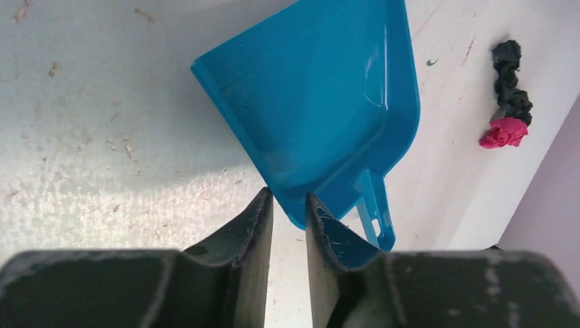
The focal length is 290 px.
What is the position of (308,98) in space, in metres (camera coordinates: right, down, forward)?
(0.009, -0.037, 0.162)

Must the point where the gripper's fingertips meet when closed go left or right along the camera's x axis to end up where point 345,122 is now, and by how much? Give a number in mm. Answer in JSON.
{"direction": "right", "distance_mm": 35}

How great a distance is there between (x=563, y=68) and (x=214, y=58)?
419 millimetres

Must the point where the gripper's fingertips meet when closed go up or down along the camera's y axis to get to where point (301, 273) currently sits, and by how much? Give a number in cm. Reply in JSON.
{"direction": "down", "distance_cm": 6.9}

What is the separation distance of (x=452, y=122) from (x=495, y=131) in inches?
3.10

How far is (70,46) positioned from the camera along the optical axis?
0.338ft

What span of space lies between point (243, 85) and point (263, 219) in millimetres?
64

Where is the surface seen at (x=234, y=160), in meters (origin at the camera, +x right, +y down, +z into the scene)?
(-0.030, -0.003, 0.158)

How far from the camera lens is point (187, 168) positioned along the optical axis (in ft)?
0.477

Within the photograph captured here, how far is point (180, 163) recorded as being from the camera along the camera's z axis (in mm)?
143

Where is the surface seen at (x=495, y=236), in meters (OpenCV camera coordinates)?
(0.334, 0.116, 0.477)

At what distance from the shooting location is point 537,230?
1.630 feet

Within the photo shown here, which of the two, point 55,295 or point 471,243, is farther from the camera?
point 471,243

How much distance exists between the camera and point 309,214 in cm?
12.8

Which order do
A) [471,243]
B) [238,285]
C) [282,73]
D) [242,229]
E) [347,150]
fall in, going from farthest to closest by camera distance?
[471,243], [347,150], [282,73], [242,229], [238,285]

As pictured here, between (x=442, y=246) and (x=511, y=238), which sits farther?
(x=511, y=238)

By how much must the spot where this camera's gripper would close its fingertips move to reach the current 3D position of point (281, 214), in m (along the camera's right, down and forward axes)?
(-0.005, 0.015, 0.045)

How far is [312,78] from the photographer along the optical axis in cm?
15.9

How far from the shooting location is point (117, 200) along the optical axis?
0.134 m

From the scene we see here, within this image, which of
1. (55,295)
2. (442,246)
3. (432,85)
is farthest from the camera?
(442,246)

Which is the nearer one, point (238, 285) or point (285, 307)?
point (238, 285)

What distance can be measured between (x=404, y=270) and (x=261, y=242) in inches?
3.46

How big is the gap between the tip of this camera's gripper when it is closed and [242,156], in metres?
0.035

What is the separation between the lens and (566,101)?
1.292 feet

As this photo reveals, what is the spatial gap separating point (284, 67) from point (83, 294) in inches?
5.30

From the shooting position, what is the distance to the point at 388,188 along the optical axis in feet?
0.819

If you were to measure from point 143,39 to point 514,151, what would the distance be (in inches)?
16.84
